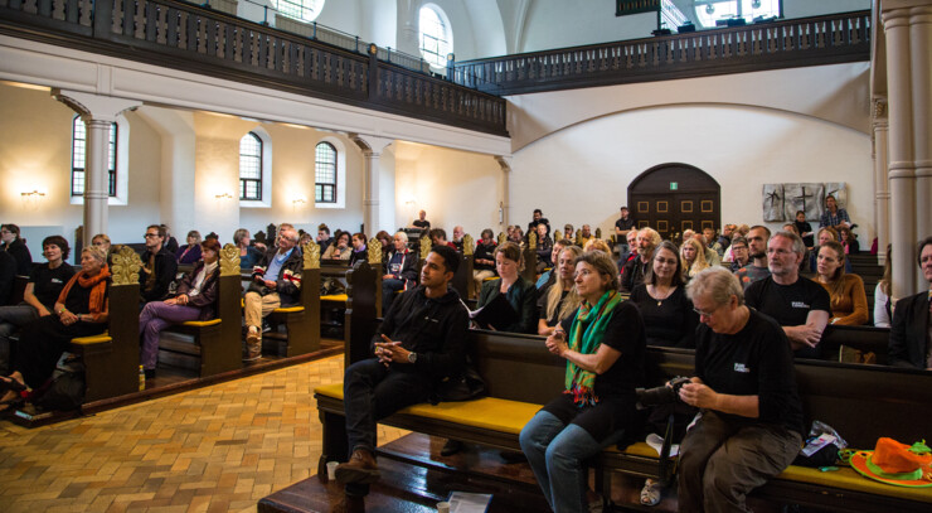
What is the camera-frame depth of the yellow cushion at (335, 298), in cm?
819.5
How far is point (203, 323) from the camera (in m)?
6.033
